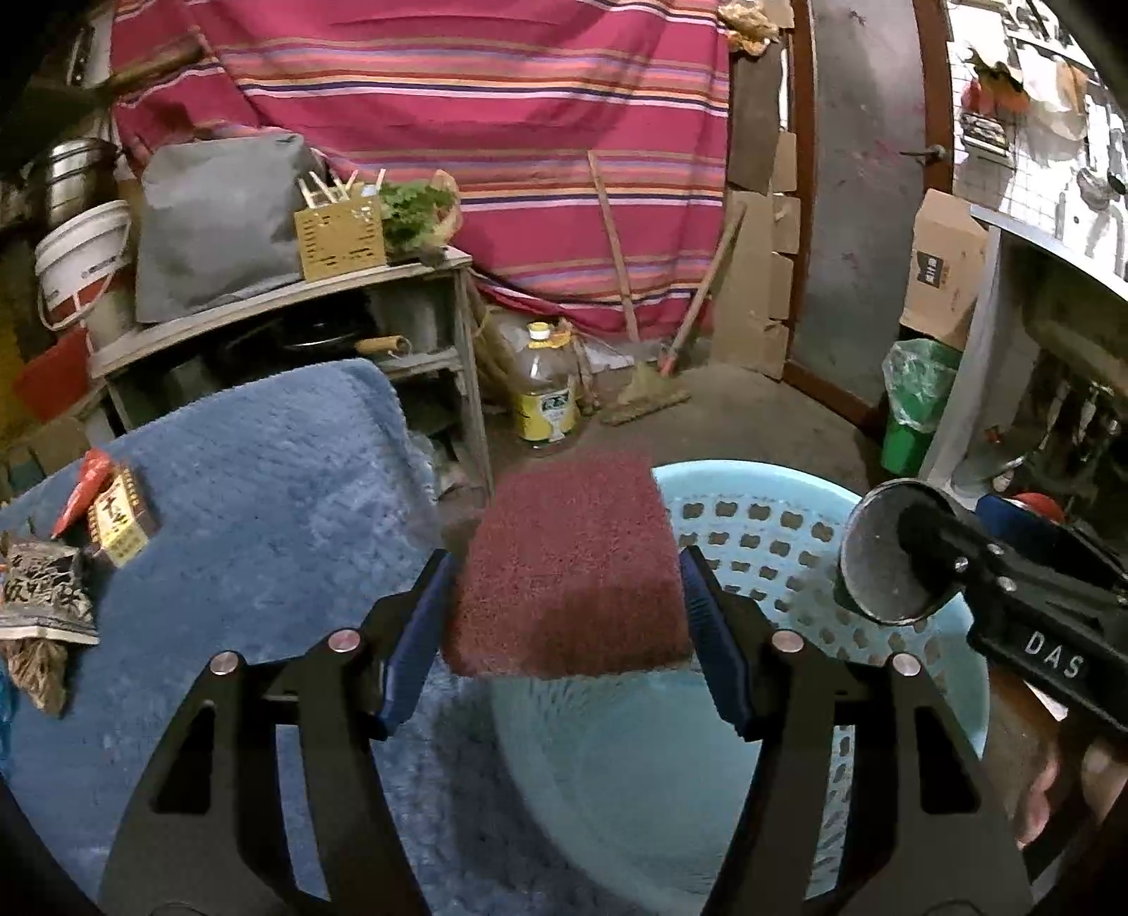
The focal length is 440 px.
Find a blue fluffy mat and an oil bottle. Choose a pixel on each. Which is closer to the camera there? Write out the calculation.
Blue fluffy mat: pixel (268, 508), depth ~ 22.0 cm
Oil bottle: pixel (547, 395), depth ~ 106.3 cm
Depths: 22.0 < 106.3
Answer: blue fluffy mat
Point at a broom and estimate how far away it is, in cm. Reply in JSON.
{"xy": [649, 395], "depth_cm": 132.7}
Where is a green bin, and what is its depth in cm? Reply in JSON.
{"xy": [917, 409], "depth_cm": 68.7}
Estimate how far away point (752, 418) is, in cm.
130.2
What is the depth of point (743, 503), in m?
0.261
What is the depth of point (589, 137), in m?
1.029
